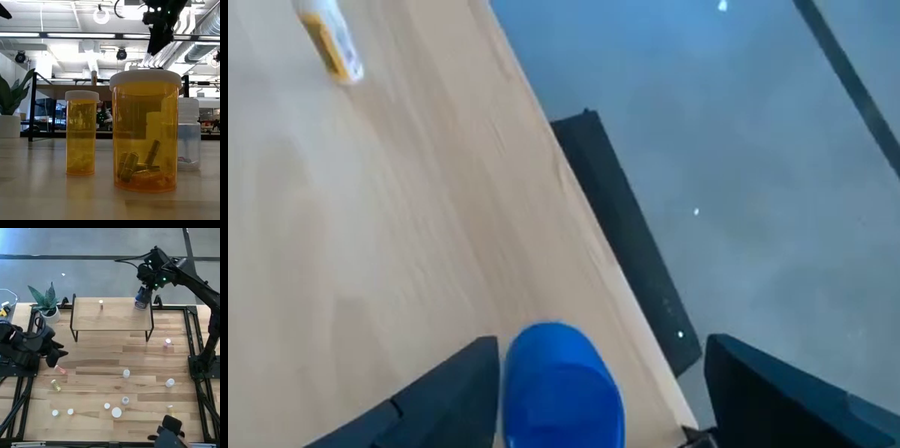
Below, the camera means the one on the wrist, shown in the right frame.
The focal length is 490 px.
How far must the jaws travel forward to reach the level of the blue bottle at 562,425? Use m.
about 0.029 metres

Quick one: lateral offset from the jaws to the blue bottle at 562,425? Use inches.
0.4 inches left

